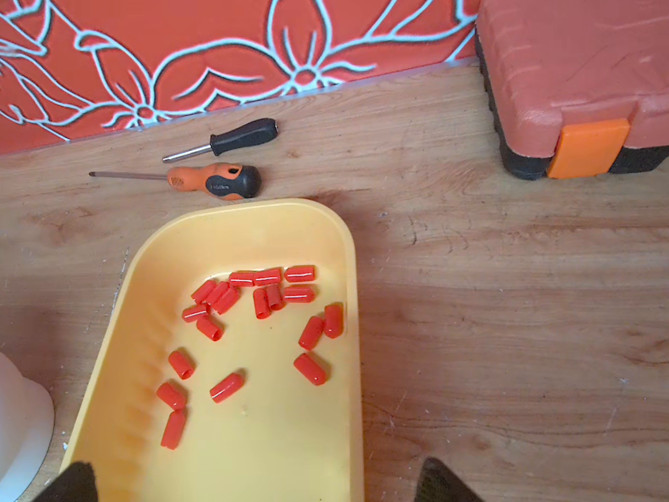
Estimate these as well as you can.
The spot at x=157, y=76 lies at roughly 47.8cm from the camera.
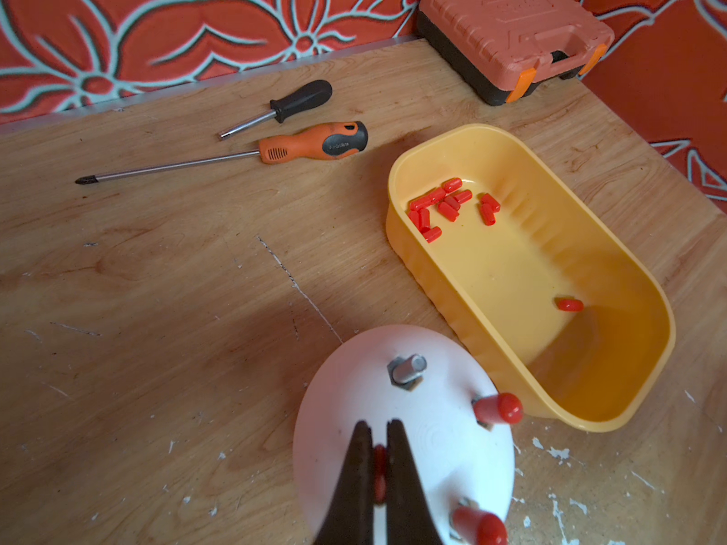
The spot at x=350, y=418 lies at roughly 13.3cm from the camera.
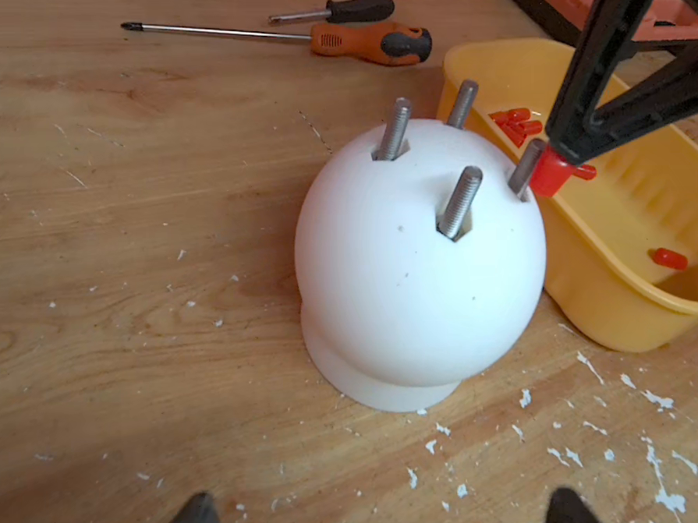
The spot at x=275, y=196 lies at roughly 34.0cm from the camera.
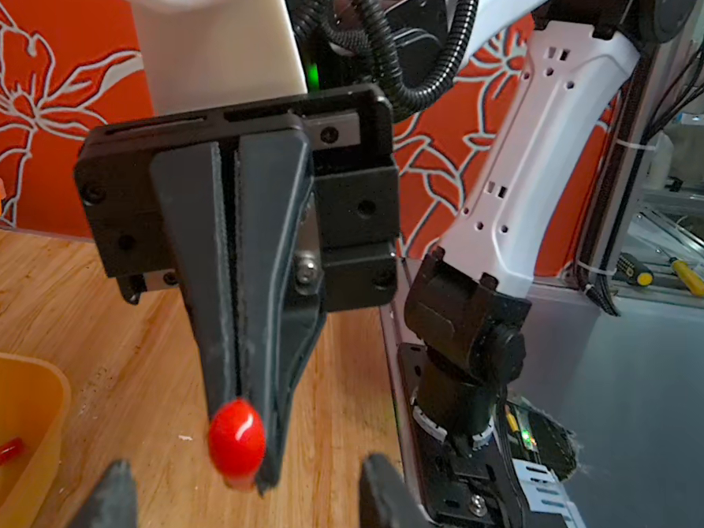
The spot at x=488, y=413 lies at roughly 50.1cm from the camera.
